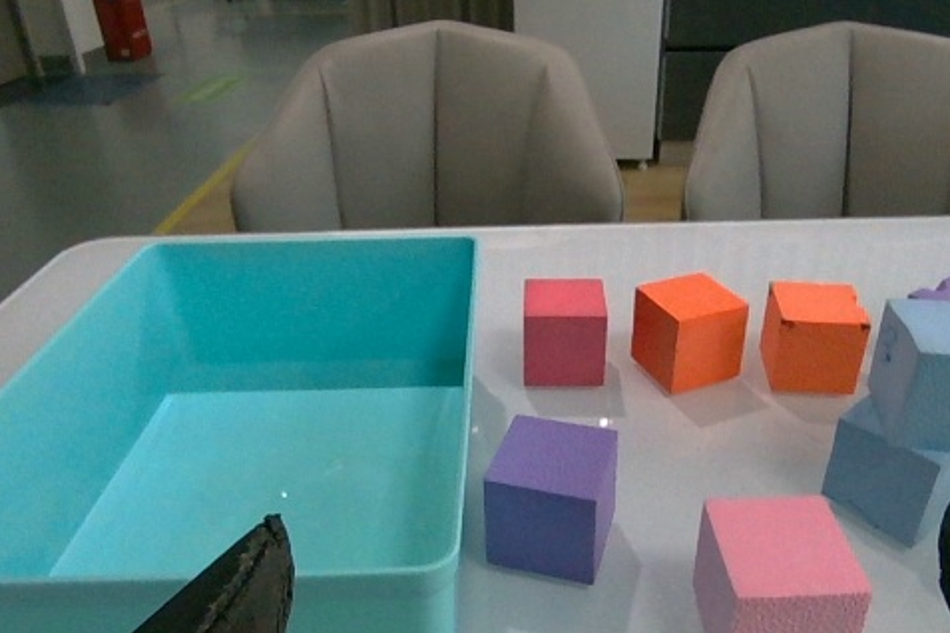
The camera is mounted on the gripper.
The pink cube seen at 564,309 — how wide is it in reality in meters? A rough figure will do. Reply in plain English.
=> I'd estimate 0.06 meters.
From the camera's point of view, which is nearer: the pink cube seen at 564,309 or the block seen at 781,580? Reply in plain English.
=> The block is the nearer one.
